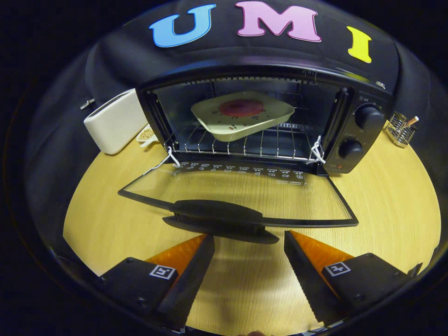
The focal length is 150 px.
Find the real distance, not the image one, between the spot at 359,244 and the spot at 262,71. Measure in millimeters. Answer: 295mm
depth of the spot at 359,244
Measure in millimeters. Answer: 129mm
Note to self: check how much farther the spot at 299,187 is from the camera than the spot at 311,211. Measure in millimeters. Answer: 29mm
